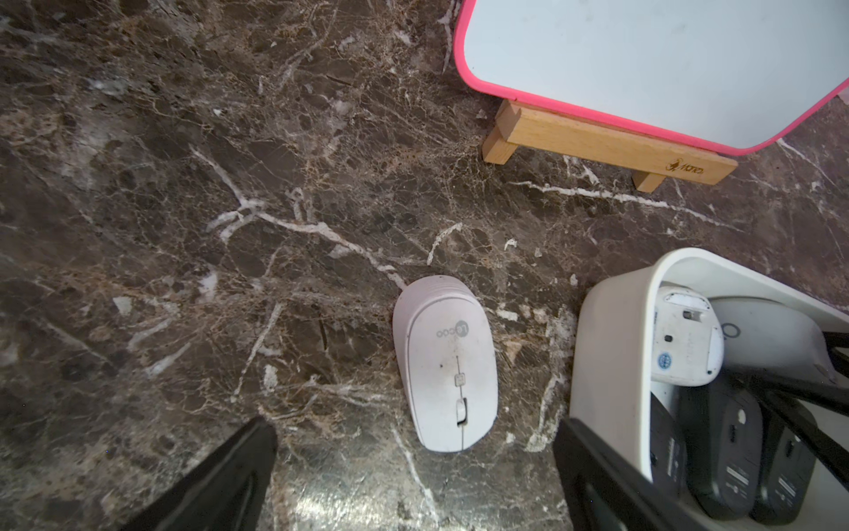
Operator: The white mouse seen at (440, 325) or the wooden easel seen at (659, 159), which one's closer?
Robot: Closer: the white mouse
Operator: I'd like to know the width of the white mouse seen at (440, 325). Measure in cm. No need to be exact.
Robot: It's about 6 centimetres across.
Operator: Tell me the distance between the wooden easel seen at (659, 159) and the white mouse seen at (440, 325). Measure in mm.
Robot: It's about 191 millimetres.
